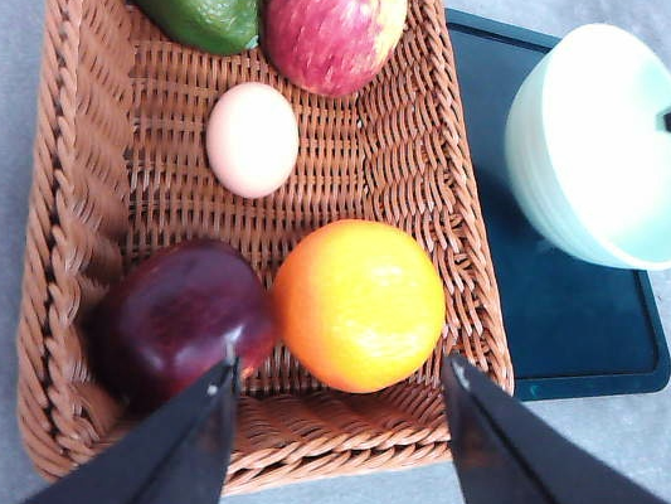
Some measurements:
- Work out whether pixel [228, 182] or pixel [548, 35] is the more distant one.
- pixel [548, 35]
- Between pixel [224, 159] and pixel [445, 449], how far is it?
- around 6.3 inches
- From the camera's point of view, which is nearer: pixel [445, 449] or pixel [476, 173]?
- pixel [445, 449]
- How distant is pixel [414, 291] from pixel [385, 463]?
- around 2.7 inches
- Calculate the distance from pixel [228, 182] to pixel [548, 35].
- around 12.2 inches
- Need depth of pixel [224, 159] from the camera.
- around 10.5 inches
